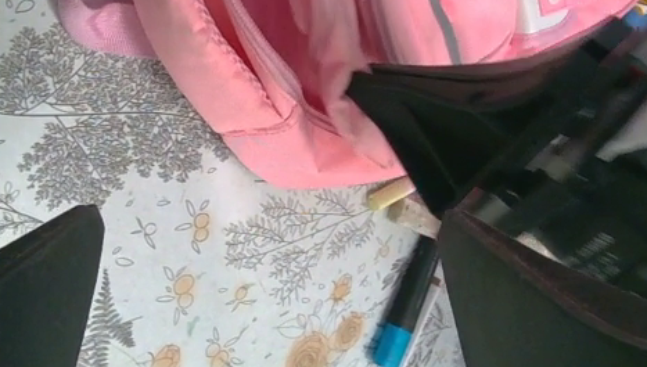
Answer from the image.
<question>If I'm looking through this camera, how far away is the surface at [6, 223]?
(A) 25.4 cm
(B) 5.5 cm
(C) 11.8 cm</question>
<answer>A</answer>
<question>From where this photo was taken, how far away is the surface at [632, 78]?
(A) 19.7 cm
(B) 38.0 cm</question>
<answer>A</answer>
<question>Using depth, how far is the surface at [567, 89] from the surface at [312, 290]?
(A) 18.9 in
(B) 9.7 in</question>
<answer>B</answer>
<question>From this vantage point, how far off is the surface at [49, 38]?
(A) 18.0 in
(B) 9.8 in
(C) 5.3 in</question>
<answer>B</answer>
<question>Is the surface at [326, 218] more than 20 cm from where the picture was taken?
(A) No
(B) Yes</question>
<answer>B</answer>
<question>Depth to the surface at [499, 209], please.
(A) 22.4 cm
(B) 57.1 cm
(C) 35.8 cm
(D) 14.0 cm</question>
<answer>A</answer>
